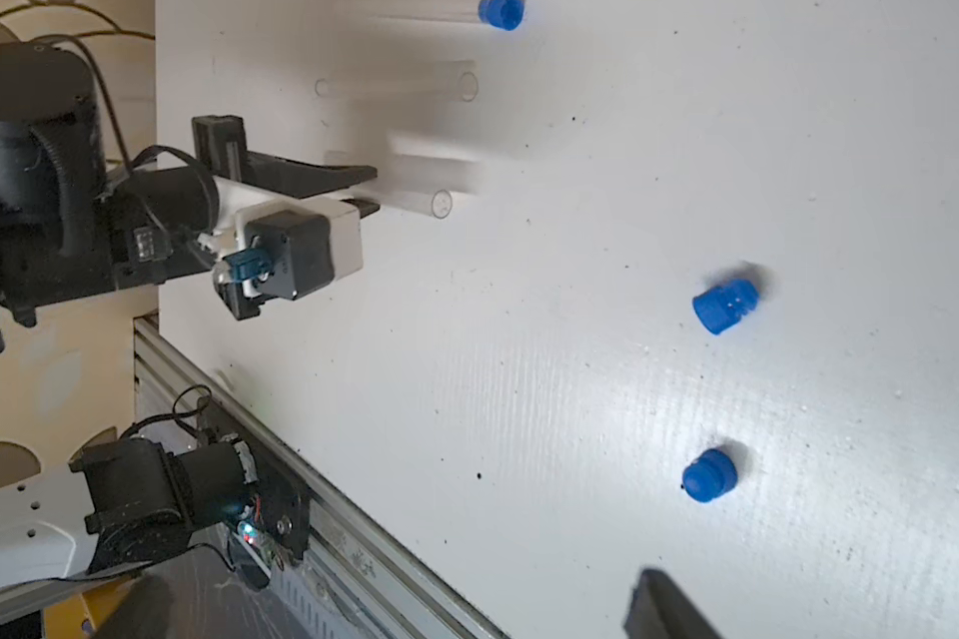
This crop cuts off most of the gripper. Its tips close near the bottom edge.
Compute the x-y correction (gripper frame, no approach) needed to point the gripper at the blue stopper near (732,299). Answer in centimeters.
13.0 to the right; 4.7 down
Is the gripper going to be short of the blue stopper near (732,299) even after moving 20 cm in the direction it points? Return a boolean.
false
